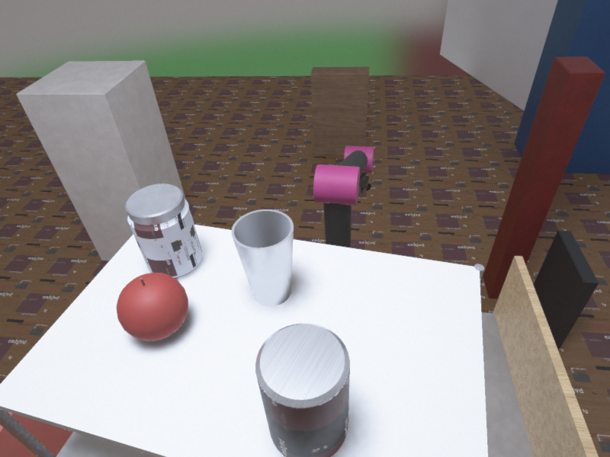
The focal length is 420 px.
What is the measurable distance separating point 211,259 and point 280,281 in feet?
0.46

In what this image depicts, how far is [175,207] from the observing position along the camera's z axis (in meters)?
0.49

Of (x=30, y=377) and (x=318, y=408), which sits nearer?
(x=318, y=408)

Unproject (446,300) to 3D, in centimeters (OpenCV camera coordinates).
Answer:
(16.9, 8.6, 49.8)

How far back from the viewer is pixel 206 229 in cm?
62.3

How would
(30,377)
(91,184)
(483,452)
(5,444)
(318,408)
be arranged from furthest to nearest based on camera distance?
1. (91,184)
2. (5,444)
3. (30,377)
4. (483,452)
5. (318,408)

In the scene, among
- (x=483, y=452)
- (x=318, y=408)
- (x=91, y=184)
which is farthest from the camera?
(x=91, y=184)

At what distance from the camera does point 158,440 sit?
39.0 centimetres

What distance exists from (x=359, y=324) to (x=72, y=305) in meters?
0.36

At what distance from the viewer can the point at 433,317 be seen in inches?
18.88

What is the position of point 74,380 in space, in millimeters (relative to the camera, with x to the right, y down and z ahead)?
(-245, 162, 442)

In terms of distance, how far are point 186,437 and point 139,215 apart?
243 millimetres

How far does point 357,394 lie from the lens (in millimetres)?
414

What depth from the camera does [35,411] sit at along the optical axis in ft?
1.37

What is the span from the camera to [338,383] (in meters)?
0.31

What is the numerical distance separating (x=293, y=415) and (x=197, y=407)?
0.15m

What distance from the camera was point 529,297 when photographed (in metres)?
1.01

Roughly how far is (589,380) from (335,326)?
6.301 feet

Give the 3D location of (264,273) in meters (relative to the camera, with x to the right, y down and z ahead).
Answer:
(-0.044, 0.049, 0.458)

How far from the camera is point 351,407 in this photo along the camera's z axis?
1.326 feet

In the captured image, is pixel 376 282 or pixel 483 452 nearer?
pixel 483 452

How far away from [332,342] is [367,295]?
0.609 feet

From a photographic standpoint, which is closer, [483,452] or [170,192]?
[483,452]
